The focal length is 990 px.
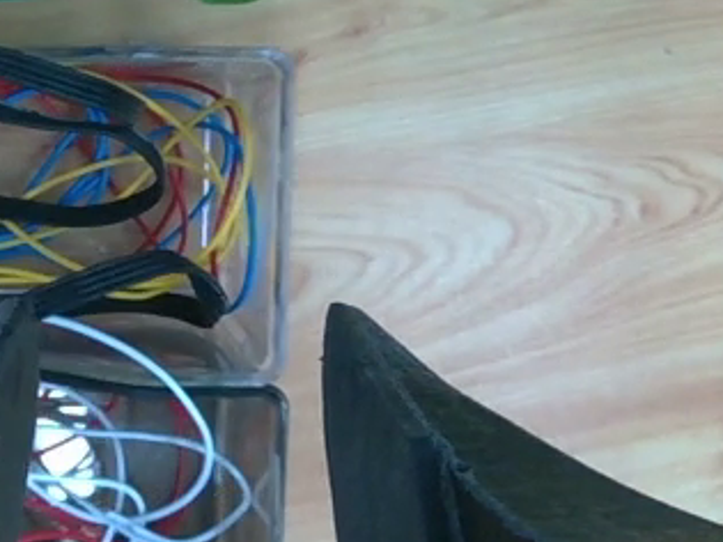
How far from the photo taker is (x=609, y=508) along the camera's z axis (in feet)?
0.275

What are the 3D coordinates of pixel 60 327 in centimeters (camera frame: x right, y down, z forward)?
(-7.1, 1.3, 22.7)

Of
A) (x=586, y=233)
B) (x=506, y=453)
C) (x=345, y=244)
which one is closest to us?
(x=506, y=453)

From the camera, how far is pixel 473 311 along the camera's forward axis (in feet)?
1.077

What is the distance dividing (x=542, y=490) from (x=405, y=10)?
23.6 cm

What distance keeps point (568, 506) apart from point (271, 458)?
17.5 cm

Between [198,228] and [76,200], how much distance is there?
0.036 meters

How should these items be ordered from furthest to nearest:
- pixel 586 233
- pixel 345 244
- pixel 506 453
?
pixel 586 233 > pixel 345 244 > pixel 506 453

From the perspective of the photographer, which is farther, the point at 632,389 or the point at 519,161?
the point at 632,389

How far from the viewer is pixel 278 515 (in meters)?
0.252

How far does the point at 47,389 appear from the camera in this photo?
0.245 meters

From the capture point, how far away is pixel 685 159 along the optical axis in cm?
34.0

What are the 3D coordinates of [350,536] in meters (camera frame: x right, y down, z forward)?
(-0.002, 0.032, 0.124)

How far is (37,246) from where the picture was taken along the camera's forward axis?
26.3 centimetres

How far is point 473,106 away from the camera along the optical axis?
31.6 centimetres

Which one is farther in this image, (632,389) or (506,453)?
(632,389)

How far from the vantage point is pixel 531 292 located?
0.333 meters

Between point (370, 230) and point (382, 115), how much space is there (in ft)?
0.117

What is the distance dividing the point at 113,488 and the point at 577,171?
0.175 metres

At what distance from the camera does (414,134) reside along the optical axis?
31.2 centimetres

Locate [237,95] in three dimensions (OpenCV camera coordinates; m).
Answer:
(-0.037, -0.052, 0.289)

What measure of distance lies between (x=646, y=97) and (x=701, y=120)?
21mm
